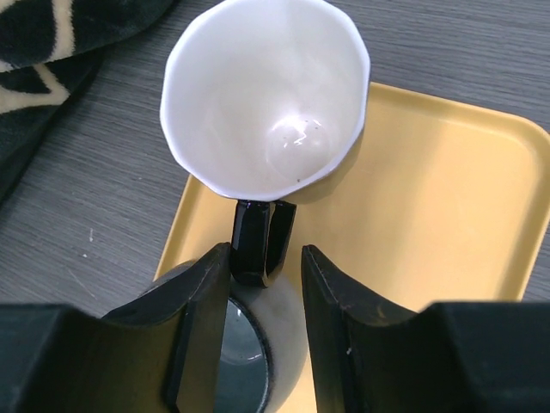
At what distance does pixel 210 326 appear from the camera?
0.099 m

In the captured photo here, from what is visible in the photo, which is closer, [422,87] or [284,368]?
[284,368]

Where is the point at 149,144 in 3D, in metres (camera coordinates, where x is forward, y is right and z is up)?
(0.269, -0.097, 0.053)

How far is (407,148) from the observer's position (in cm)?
21.8

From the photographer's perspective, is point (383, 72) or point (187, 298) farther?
point (383, 72)

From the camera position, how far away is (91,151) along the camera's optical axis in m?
0.281

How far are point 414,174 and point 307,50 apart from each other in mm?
115

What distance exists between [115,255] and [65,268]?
1.95 inches

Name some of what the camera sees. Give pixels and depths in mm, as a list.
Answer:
- yellow tray (430, 198): 213 mm

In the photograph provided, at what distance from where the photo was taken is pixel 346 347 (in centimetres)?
6.4

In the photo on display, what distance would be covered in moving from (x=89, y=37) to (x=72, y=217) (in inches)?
5.66

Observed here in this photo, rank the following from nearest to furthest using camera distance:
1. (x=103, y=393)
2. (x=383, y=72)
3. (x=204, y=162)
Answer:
(x=103, y=393) → (x=204, y=162) → (x=383, y=72)

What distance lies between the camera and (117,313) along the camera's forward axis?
7.5cm

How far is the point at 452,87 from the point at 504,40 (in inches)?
1.62

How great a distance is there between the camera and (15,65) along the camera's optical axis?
18.8cm

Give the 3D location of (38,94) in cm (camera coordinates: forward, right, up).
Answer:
(23.2, -16.2, 8.1)

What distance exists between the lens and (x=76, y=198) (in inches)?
11.09

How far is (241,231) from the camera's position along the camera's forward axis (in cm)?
13.8
